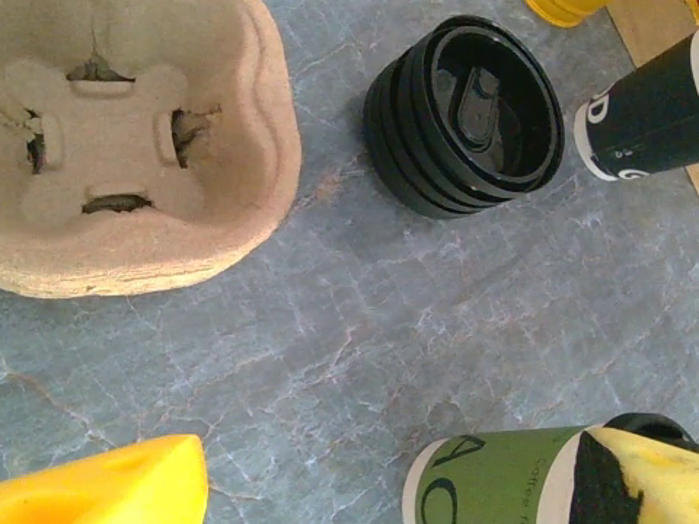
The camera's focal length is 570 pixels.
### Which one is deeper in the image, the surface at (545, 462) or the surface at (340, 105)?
the surface at (340, 105)

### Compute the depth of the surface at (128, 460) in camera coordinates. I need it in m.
around 0.08 meters

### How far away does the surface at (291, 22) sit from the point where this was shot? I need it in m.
around 0.30 meters

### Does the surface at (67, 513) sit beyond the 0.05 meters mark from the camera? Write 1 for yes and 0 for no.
1

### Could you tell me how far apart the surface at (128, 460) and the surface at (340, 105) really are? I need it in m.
around 0.25 meters

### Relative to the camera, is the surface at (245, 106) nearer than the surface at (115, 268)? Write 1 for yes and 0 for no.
0

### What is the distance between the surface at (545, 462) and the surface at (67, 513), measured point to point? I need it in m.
around 0.17 meters

